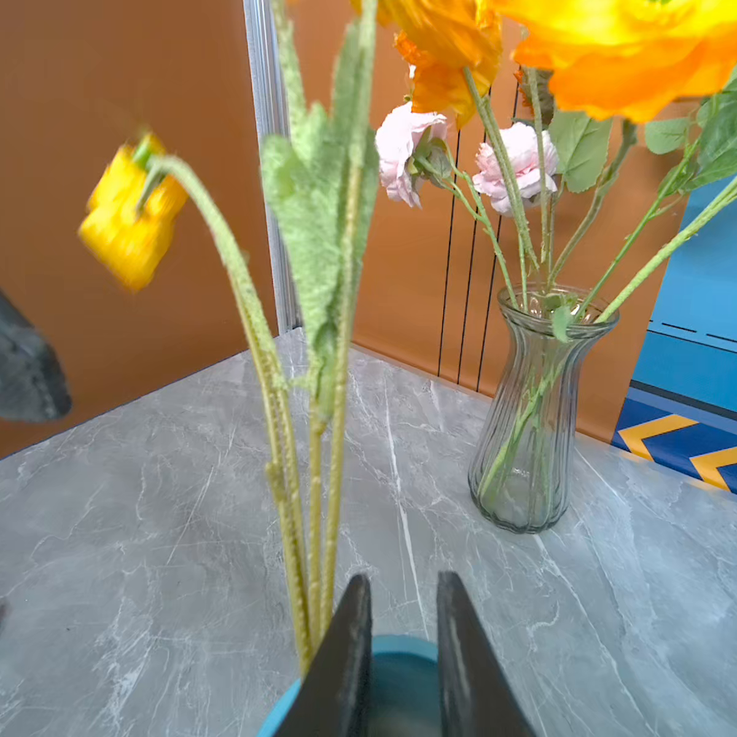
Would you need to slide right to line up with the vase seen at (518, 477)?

Yep

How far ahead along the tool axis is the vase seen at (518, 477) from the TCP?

About 0.241 meters.

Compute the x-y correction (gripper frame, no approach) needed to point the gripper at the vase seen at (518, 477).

Right: 0.113 meters, down: 0.187 meters.

